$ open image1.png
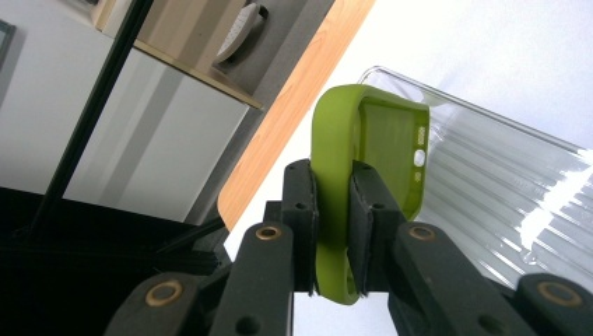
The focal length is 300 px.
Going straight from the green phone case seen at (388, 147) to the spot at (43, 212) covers 116.0 cm.
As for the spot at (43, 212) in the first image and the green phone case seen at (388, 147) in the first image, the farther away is the spot at (43, 212) in the first image.
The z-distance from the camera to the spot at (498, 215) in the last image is 19.8 cm.
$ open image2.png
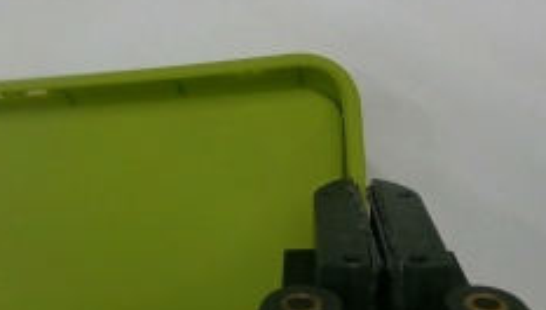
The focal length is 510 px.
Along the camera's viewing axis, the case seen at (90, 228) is 12.8 cm out.
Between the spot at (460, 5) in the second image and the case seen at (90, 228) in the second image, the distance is 13.2 cm.
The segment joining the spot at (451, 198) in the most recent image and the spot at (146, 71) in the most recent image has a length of 9.1 cm.
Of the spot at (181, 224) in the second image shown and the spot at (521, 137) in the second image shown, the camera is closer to the spot at (181, 224) in the second image shown.
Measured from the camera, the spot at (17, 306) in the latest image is 12.1 cm away.
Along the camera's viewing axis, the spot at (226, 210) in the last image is 11.8 cm out.
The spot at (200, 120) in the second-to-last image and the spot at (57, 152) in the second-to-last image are 54.1 cm apart.
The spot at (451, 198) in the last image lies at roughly 13.6 cm from the camera.
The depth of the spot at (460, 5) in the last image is 16.7 cm.
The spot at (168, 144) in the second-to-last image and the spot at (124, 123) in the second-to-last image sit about 19.5 cm from each other.
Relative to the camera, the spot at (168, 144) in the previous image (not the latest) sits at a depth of 134.2 cm.
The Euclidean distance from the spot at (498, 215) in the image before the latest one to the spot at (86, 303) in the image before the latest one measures 129.3 cm.
